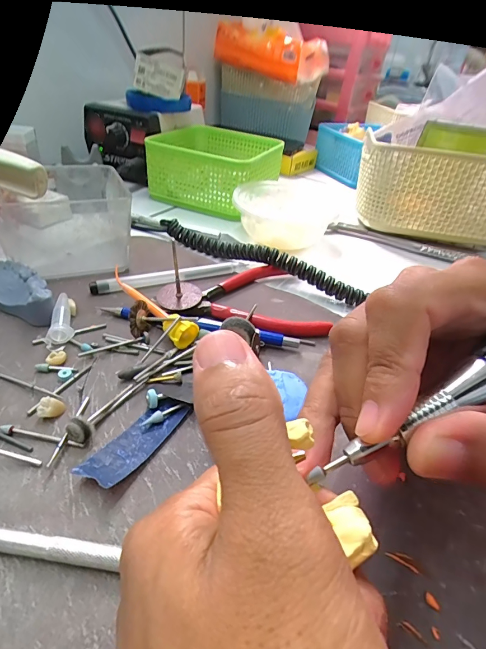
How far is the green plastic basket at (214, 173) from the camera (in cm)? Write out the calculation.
Edge pixels: (145, 150), (279, 176)
Real span ≈ 16.8 cm
Span in the image = √((279 − 145)² + (176 − 150)²) = 136 px
Focal length ≈ 380 px
Depth = focal length × real span ÷ span in the image = 380 × 16.8 ÷ 136 = 46.9 cm
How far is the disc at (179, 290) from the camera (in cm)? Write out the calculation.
Edge pixels: (171, 241), (202, 298)
Real span ≈ 4.5 cm
Span in the image = √((202 − 171)² + (298 − 241)²) = 65 px
Depth = focal length × real span ÷ span in the image = 380 × 4.5 ÷ 65 = 26.3 cm
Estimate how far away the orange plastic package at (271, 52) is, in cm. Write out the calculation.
Edge pixels: (215, 37), (328, 67)
Real span ≈ 19.0 cm
Span in the image = √((328 − 215)² + (67 − 37)²) = 117 px
Depth = focal length × real span ÷ span in the image = 380 × 19.0 ÷ 117 = 61.7 cm
